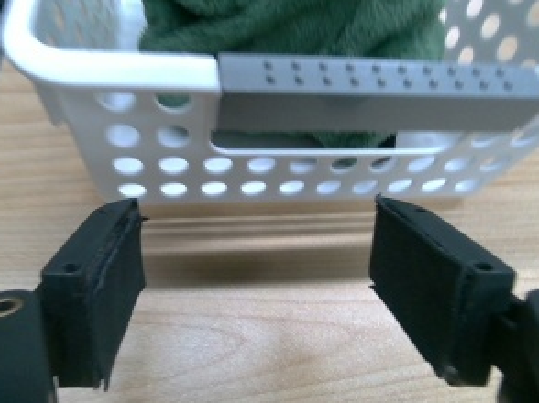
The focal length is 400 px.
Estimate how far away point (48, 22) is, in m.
0.102
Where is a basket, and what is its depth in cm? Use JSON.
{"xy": [479, 105], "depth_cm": 9.5}
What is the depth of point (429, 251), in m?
0.079
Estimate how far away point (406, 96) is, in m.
0.090
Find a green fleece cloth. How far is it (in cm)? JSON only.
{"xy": [312, 19], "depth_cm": 13.5}
